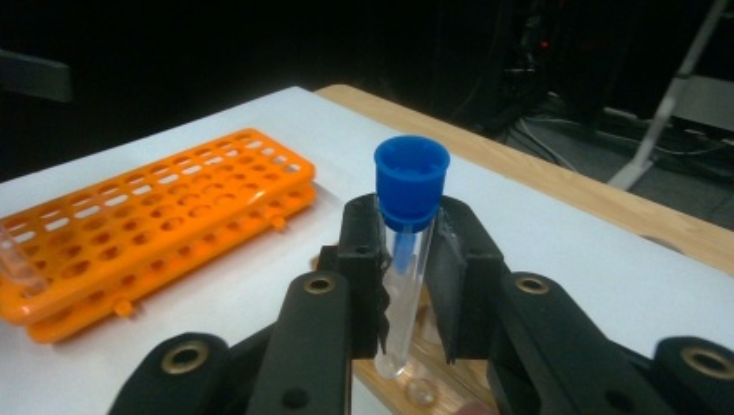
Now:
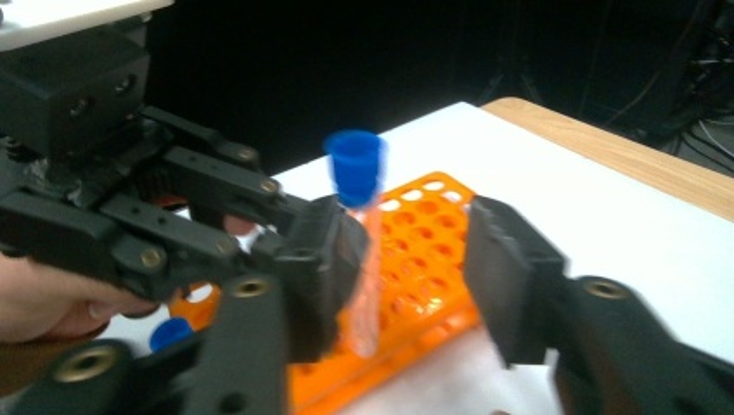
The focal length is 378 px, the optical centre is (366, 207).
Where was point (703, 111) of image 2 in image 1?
[521, 110]
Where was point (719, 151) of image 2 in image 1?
[533, 140]
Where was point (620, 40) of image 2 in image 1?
[452, 50]
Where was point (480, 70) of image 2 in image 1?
[344, 74]
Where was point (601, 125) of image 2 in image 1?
[447, 121]
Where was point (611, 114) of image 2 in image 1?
[454, 112]
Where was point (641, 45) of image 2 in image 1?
[467, 54]
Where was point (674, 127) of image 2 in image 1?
[501, 122]
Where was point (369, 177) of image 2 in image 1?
moved
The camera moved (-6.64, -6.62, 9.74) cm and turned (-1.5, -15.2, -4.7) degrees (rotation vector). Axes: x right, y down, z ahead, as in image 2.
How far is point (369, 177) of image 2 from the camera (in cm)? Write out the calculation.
In image 1: it moved, so can't triangulate
Depth by eye: about 10.7 cm
